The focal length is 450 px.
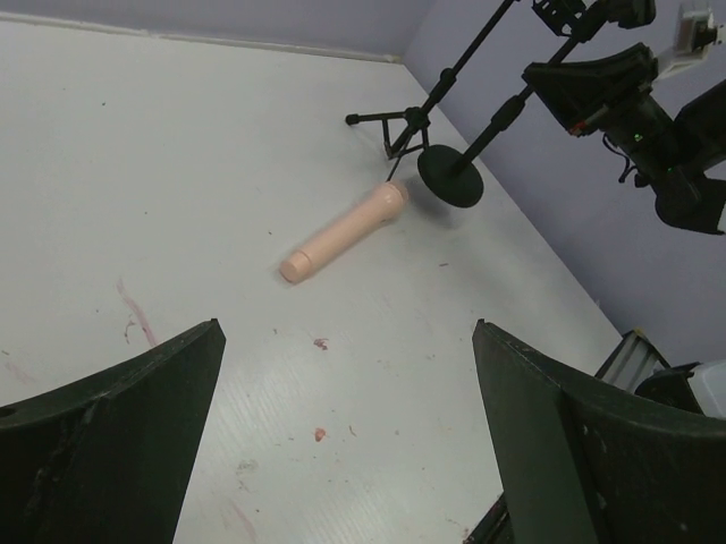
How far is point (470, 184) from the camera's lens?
66.1cm

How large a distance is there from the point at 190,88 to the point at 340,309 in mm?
348

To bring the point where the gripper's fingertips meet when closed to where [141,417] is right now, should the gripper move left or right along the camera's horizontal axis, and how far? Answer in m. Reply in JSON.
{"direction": "left", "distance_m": 0.043}

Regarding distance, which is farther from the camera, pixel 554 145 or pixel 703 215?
pixel 554 145

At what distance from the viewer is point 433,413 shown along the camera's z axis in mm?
485

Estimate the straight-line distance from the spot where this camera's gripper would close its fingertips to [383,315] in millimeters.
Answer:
378

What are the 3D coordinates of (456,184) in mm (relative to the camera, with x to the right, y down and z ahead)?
(132, -136, 647)

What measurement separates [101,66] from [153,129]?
104 mm

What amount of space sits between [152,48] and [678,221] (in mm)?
673

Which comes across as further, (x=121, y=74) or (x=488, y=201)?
(x=488, y=201)

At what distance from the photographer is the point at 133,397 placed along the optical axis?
94 millimetres

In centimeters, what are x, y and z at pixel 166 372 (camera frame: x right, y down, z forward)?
(-4.9, 2.3, 10.9)

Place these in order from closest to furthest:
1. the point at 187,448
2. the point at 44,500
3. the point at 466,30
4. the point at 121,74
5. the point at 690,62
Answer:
the point at 44,500
the point at 187,448
the point at 690,62
the point at 121,74
the point at 466,30

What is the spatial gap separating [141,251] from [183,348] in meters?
0.336

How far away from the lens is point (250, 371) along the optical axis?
0.403 m

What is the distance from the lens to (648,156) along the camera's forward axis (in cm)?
49.2

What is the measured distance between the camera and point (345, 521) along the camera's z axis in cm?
37.4

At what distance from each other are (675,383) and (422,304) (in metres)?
0.305

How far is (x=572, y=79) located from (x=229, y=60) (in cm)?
46.5

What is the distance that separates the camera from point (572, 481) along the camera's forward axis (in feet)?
0.261

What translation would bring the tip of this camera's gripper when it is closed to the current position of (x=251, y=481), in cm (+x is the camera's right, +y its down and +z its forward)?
(-8.5, 14.4, 20.4)

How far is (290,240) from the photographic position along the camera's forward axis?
1.687 feet

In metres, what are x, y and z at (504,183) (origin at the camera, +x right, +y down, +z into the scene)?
(0.286, -0.196, 0.918)

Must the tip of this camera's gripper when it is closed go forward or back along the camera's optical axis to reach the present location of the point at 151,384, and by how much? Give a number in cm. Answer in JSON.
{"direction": "back", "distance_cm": 4.8}

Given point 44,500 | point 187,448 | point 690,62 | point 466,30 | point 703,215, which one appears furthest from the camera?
point 466,30

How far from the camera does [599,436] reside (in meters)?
0.070

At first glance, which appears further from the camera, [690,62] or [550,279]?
[550,279]
